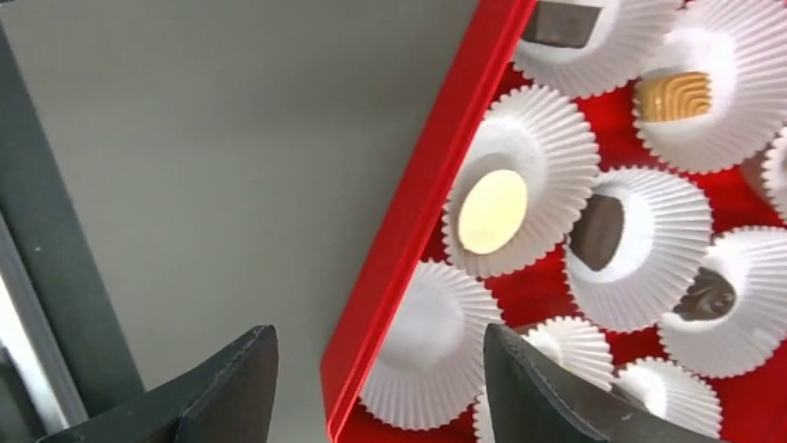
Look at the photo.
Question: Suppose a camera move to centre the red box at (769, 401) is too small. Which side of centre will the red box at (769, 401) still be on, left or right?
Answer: Right.

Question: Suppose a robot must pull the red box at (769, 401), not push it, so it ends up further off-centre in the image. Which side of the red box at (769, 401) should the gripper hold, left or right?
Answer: Right.

